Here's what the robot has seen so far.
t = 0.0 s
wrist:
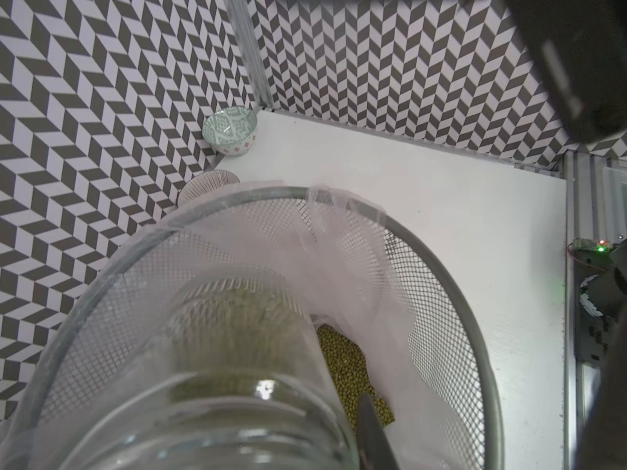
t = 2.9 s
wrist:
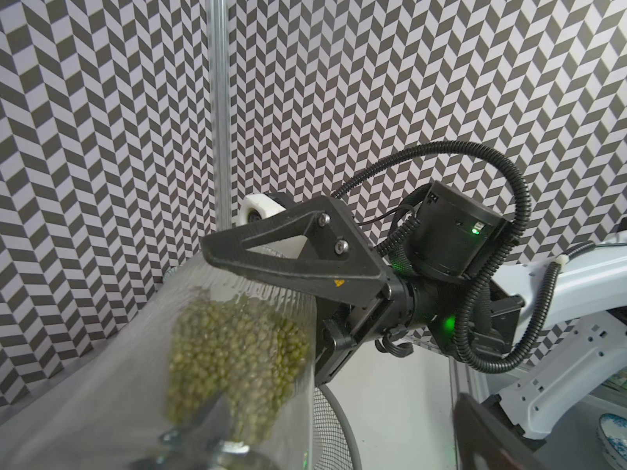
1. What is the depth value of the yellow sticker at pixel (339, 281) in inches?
4.7
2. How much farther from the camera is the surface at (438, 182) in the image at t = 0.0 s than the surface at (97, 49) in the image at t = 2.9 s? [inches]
3.9
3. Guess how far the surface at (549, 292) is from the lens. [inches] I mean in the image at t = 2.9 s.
8.3
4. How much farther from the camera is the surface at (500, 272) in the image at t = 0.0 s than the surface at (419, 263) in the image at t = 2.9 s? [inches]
8.1
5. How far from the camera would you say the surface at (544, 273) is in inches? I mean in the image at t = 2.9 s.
8.8
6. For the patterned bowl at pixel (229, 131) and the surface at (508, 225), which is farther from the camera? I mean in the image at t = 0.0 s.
patterned bowl at pixel (229, 131)
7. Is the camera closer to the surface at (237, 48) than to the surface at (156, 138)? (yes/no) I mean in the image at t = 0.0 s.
No
